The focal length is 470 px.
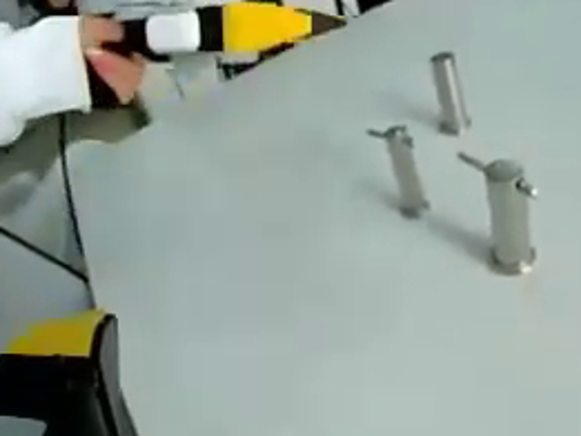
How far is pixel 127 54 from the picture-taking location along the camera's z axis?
0.989 ft

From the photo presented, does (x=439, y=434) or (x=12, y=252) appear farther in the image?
(x=12, y=252)

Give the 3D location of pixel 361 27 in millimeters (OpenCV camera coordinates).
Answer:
(103, -281, 657)

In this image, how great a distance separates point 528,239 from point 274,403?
6.08 inches

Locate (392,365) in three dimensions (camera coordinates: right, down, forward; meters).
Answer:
(0.048, 0.075, 0.224)

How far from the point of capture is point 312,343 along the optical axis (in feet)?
0.833

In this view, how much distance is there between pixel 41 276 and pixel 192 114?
1.063 feet

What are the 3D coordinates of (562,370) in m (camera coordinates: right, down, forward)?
(0.117, 0.076, 0.182)

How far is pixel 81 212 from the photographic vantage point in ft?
1.569

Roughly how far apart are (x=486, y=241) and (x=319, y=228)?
115 millimetres

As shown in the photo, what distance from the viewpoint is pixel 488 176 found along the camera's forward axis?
0.686ft

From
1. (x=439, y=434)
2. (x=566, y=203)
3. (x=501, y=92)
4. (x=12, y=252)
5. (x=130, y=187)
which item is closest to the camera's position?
(x=439, y=434)

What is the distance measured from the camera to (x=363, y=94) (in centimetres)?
47.5

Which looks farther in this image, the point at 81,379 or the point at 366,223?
the point at 366,223

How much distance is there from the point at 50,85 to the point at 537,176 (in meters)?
0.341

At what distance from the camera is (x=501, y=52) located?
0.445m

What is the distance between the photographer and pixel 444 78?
1.090 feet

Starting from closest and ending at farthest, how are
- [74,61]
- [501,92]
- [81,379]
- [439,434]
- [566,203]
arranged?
[81,379] < [439,434] < [566,203] < [74,61] < [501,92]

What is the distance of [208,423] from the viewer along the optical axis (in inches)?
9.15

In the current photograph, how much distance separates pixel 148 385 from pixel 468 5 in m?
0.626

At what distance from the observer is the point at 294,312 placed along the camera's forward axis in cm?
27.7

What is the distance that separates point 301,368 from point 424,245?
0.341ft

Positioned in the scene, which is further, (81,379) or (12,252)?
(12,252)
